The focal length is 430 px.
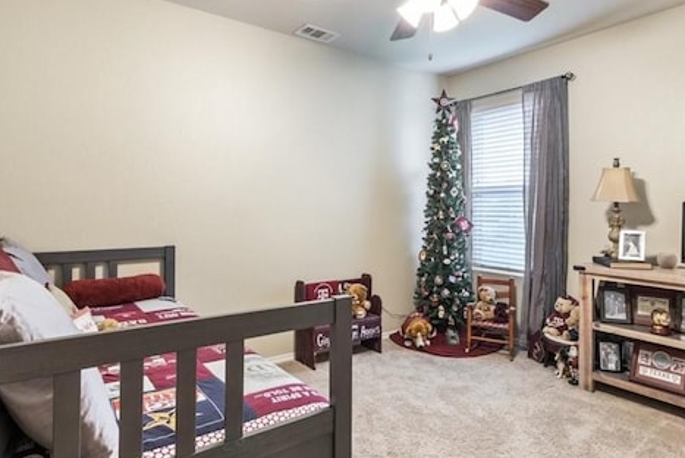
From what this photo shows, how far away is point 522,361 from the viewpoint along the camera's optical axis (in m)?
3.34

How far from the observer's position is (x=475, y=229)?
13.6 feet

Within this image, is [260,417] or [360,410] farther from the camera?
[360,410]

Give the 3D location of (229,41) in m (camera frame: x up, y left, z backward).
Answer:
(1.37, 0.82, -3.13)

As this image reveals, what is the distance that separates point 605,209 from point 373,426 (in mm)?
2331

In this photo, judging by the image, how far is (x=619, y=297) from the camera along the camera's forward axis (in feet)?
9.13

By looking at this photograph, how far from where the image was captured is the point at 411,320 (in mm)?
3764

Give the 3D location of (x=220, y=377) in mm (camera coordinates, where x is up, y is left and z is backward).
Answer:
(-523, 427, -1560)

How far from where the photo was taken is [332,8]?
113 inches

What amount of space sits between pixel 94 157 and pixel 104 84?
1.52 feet

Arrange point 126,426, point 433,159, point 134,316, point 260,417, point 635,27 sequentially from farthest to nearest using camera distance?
1. point 433,159
2. point 635,27
3. point 134,316
4. point 260,417
5. point 126,426

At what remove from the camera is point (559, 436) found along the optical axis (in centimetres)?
223

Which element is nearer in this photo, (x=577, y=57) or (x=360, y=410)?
(x=360, y=410)

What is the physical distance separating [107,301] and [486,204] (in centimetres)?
316

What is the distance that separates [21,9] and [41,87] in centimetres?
43

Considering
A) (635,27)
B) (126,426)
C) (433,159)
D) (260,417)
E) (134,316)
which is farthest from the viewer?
(433,159)

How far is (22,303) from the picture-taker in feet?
3.35

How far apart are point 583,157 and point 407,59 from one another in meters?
1.72

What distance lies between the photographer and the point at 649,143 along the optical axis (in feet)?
9.63

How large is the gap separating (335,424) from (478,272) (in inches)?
124

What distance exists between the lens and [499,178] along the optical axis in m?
3.90

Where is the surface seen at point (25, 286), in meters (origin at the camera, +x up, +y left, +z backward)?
(-0.15, 0.81, -1.14)

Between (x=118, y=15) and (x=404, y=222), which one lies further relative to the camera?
(x=404, y=222)
